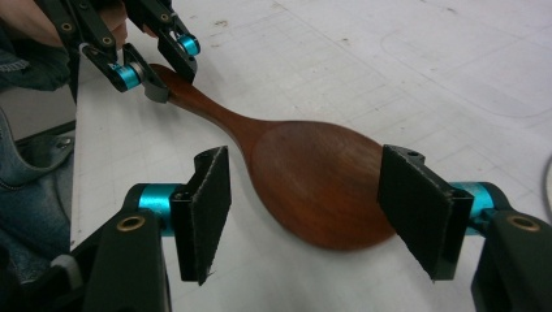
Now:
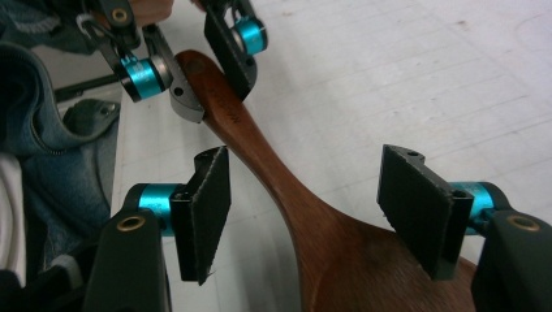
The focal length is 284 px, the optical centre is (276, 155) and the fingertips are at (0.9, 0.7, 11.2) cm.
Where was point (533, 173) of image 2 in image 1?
[386, 133]
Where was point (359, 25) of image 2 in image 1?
[271, 48]
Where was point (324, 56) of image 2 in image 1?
[244, 74]
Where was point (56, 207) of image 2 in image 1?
[18, 235]
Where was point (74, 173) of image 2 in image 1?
[35, 203]
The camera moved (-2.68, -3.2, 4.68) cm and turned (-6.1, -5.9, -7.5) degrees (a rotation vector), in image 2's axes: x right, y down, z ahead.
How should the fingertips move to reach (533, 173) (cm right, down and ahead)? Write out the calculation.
Same point in image 1: (386, 133)
Lens distortion: small
Corrected for the turn = (386, 133) rotated by (6.1, 5.9, 7.5) degrees = (427, 118)
Shift in x = 427 − 533 = -106 px
Pixels from centre = 427 − 276 = 151 px
Depth = (focal length × move right − pixels from centre × move ahead) ÷ shift = (284 × (-2.68) − 151 × 4.68) ÷ (-106) = (-761.12 − 706.68) ÷ (-106) = -1467.8 ÷ (-106) = 13.8 cm
Right of the camera = (x − centre x) × depth ÷ focal length = (533 − 276) × 13.8 ÷ 284 = 12.5 cm
Down from the camera = (y − centre y) × depth ÷ focal length = (173 − 155) × 13.8 ÷ 284 = 0.9 cm
From the fingertips = (right, down, depth) − fingertips = (12.5, 0.9, 13.8) − (0.9, 0.7, 11.2) = (11.6, 0.2, 2.6) cm
Would closing now pinch that exact spot? no
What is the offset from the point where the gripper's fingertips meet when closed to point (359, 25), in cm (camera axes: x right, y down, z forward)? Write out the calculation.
Same point in image 1: (271, 48)
Lens distortion: small
Corrected for the turn = (271, 48) rotated by (6.1, 5.9, 7.5) degrees = (318, 13)
Shift in x = 318 − 359 = -41 px
Pixels from centre = 318 − 276 = 42 px
Depth = (focal length × move right − pixels from centre × move ahead) ÷ shift = (284 × (-2.68) − 42 × 4.68) ÷ (-41) = (-761.12 − 196.56) ÷ (-41) = -957.68 ÷ (-41) = 23.4 cm
Right of the camera = (x − centre x) × depth ÷ focal length = (359 − 276) × 23.4 ÷ 284 = 6.8 cm
Down from the camera = (y − centre y) × depth ÷ focal length = (25 − 155) × 23.4 ÷ 284 = -10.7 cm
From the fingertips = (right, down, depth) − fingertips = (6.8, -10.7, 23.4) − (0.9, 0.7, 11.2) = (5.9, -11.4, 12.2) cm
Would closing now pinch that exact spot? no
